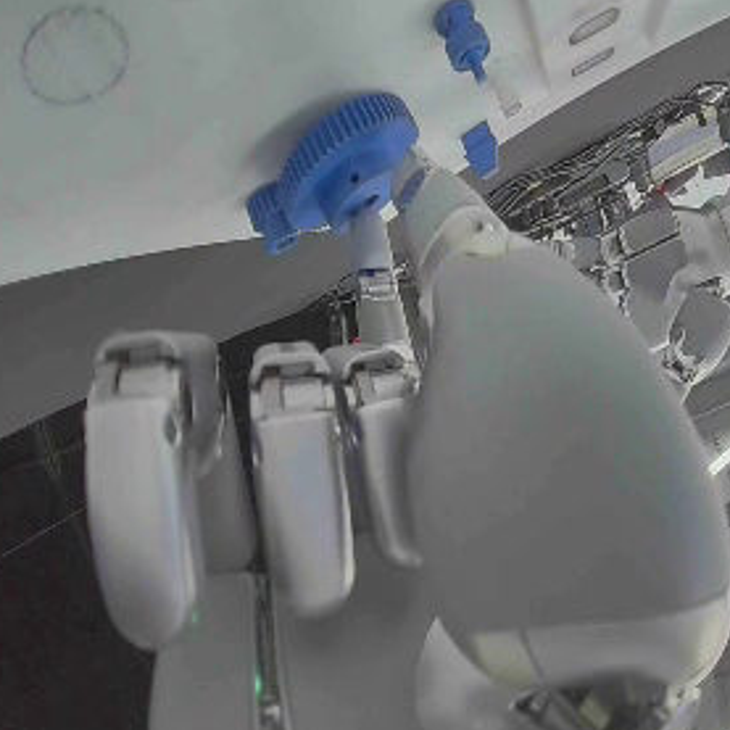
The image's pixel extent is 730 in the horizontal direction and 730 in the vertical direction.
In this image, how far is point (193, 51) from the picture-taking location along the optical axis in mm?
68

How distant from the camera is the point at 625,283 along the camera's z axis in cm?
21.5

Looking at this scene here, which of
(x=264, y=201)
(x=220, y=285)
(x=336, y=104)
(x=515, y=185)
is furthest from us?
(x=515, y=185)

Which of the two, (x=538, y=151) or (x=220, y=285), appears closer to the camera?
(x=220, y=285)

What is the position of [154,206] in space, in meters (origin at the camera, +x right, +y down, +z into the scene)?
(-0.080, -0.043, 0.118)

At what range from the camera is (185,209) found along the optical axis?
5.19 inches

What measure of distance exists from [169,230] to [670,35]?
285 millimetres

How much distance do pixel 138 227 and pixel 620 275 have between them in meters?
0.30

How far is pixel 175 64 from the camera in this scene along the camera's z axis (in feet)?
0.22

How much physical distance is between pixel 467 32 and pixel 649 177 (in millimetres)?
832

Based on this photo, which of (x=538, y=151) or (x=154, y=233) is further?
(x=538, y=151)

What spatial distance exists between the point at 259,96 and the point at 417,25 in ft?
0.17

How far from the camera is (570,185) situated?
1.536 ft

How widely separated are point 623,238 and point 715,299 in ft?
0.27

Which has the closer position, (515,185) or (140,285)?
(140,285)

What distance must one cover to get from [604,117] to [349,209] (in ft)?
1.14

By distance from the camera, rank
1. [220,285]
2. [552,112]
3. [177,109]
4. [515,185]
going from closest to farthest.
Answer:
[177,109] < [552,112] < [220,285] < [515,185]

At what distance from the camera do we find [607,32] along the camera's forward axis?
103 millimetres

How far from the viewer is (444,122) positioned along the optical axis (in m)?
0.16

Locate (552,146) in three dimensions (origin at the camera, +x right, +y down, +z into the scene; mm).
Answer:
(209, -202, 335)

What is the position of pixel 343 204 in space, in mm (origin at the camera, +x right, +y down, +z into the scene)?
(-10, -49, 133)

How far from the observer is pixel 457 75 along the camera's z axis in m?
0.12

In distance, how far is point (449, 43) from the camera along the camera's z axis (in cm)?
8.8
